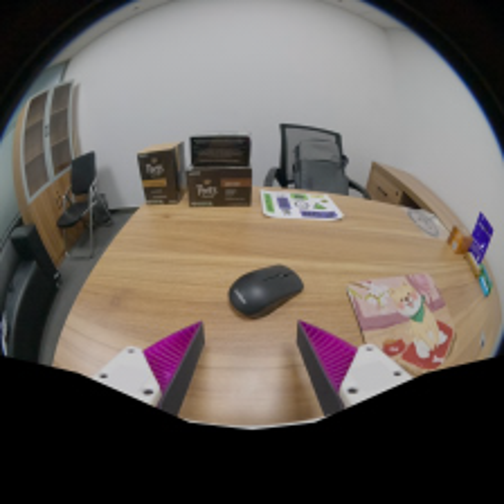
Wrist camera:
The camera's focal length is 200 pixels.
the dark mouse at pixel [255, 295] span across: 57 millimetres.
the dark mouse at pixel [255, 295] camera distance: 239 millimetres.
